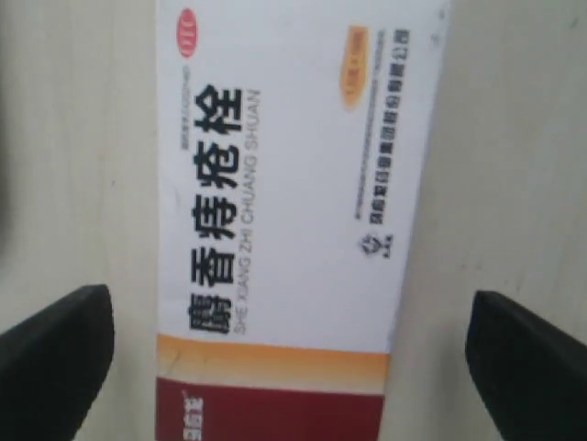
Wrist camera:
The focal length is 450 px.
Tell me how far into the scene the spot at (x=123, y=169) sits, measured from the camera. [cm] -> Roughly 12.9 cm
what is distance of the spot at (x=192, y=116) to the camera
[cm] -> Roughly 10.0 cm
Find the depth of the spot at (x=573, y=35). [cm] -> Roughly 11.6 cm
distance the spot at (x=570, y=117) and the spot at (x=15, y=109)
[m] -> Roughly 0.151 m
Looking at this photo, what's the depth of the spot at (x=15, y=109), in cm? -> Roughly 12.5 cm
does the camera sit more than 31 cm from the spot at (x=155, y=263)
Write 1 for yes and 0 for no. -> 0
